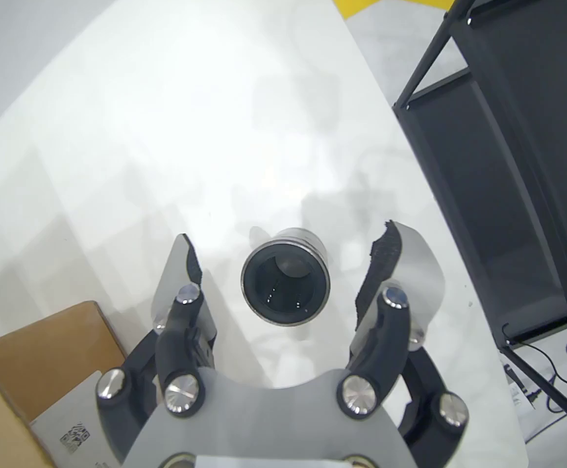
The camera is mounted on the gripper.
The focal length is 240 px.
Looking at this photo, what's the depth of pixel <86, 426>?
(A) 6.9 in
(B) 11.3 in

A

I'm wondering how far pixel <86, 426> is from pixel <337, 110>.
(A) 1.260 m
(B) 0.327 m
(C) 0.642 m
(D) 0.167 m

B

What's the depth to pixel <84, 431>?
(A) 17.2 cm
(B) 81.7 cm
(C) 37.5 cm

A

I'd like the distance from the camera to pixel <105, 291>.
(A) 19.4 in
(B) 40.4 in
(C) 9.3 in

C

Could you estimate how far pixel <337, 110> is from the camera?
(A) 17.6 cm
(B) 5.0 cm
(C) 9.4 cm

A

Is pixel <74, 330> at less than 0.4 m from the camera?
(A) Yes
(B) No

A

